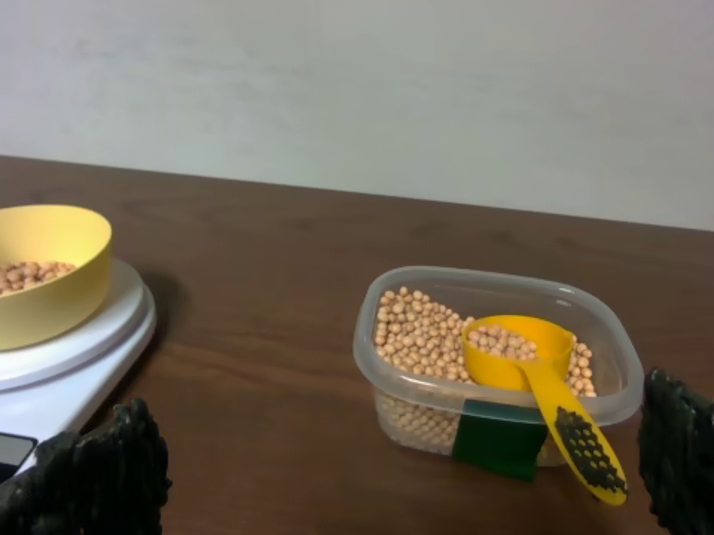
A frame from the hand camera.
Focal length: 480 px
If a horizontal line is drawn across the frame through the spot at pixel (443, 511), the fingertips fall above it.
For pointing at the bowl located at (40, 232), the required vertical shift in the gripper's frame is down.
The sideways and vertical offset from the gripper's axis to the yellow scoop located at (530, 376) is 74 millimeters right and 85 millimeters down.
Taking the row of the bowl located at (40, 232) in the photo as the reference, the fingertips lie below it.
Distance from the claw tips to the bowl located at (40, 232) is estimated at 357 millimeters.
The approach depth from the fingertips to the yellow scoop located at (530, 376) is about 131 millimeters.
